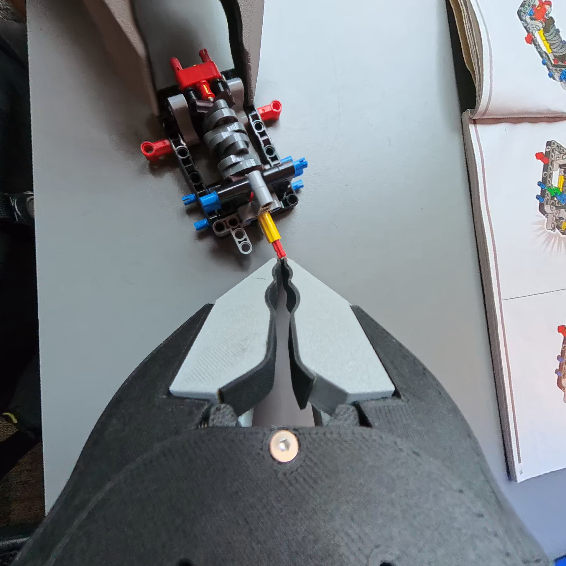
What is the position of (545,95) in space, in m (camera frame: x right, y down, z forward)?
(0.189, -0.135, 0.171)

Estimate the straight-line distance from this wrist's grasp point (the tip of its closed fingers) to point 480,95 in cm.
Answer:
17.5

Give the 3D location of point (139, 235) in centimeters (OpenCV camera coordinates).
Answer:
(-8.6, -2.9, 14.2)

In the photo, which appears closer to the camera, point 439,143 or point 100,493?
point 100,493

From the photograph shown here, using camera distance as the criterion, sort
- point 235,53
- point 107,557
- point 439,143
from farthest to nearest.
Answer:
point 439,143
point 235,53
point 107,557

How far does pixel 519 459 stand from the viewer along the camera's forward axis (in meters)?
0.174

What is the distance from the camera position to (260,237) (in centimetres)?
15.3

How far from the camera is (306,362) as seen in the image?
73 millimetres

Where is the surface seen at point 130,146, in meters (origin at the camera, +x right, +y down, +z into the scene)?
(-0.091, -0.082, 0.142)

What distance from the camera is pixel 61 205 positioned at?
136 mm

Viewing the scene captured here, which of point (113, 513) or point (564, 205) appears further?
point (564, 205)

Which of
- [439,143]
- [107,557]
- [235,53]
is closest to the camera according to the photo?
[107,557]

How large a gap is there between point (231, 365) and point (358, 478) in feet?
0.137

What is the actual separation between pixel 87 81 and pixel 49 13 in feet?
0.134

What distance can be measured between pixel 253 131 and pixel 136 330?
13.8 cm

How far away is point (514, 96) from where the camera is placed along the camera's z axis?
165 millimetres

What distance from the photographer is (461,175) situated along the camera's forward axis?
175 mm

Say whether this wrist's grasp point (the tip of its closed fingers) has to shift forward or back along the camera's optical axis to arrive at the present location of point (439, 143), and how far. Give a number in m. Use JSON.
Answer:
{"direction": "forward", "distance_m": 0.019}

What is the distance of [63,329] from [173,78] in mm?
162

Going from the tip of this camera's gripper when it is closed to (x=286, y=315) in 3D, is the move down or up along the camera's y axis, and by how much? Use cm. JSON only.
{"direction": "down", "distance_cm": 3.5}

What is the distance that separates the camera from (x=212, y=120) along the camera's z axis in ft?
0.399

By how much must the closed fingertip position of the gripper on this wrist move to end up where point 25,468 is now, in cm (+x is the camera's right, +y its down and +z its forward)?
(-75.2, 55.7, 54.1)

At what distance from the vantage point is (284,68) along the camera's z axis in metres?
0.156

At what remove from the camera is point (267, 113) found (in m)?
0.147

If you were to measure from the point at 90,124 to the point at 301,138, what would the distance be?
4.95 inches

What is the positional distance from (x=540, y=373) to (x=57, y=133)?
358 millimetres

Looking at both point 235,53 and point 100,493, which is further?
point 235,53
